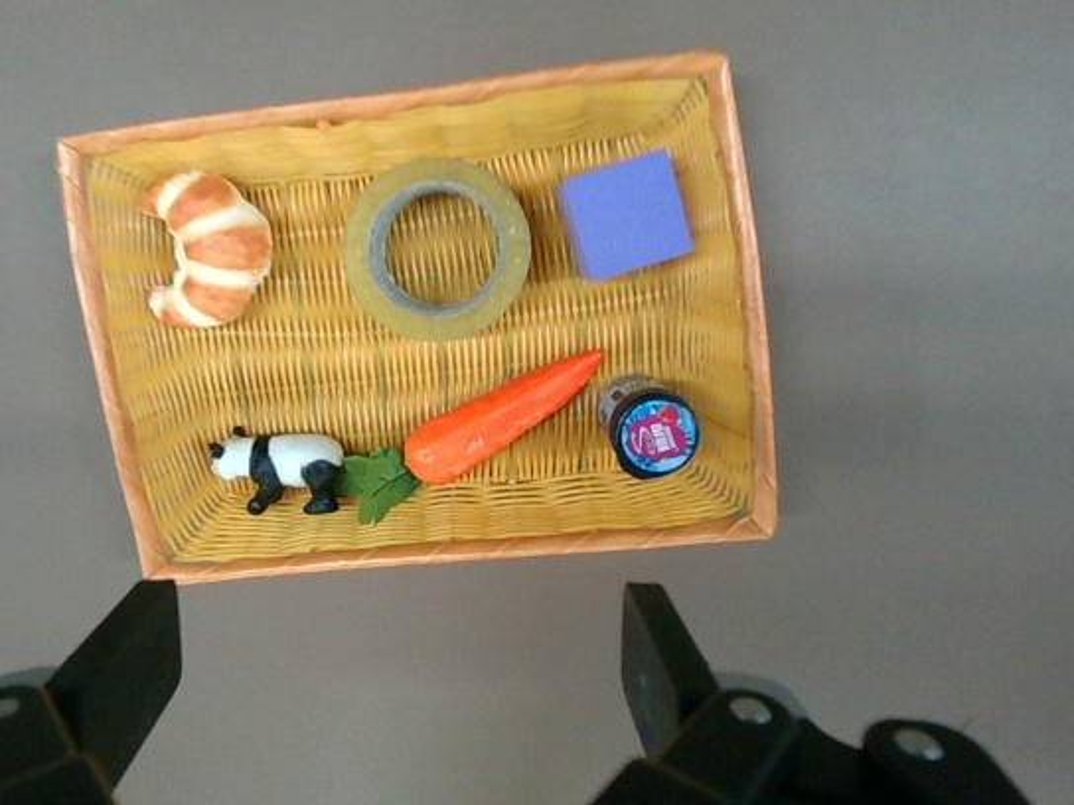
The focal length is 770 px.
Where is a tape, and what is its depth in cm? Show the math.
Pixel: (409, 182)
Edges: (344, 249), (530, 249)
Size in the image = 530 − 344 = 186 px
True size ≈ 11.1 cm
Distance = focal length × true size ÷ size in the image = 770 × 11.1 ÷ 186 = 46.0 cm
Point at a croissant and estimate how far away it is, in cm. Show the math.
Pixel: (220, 231)
Edges: (202, 171), (214, 325)
Size in the image = √((214 − 202)² + (325 − 171)²) = 154 px
True size ≈ 9.5 cm
Distance = focal length × true size ÷ size in the image = 770 × 9.5 ÷ 154 = 47.5 cm
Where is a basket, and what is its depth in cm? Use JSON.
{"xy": [305, 362], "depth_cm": 51.9}
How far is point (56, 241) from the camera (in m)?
0.526
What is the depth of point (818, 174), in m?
0.485
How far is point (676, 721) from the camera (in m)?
0.114
